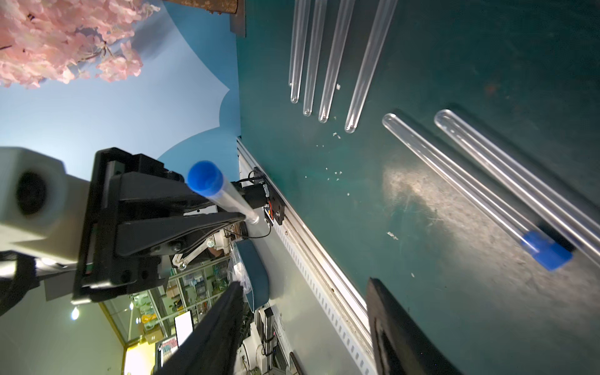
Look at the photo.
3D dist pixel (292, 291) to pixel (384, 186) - 0.425m
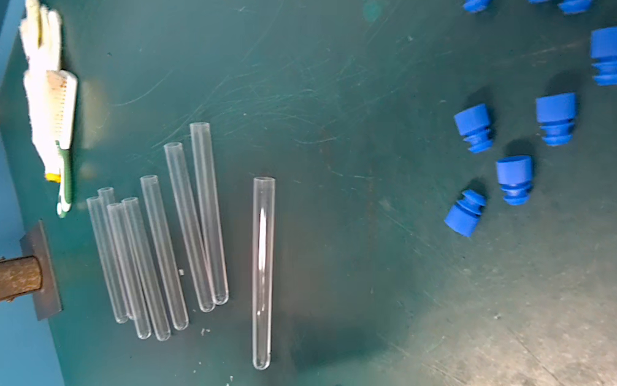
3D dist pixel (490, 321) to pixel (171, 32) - 0.356m
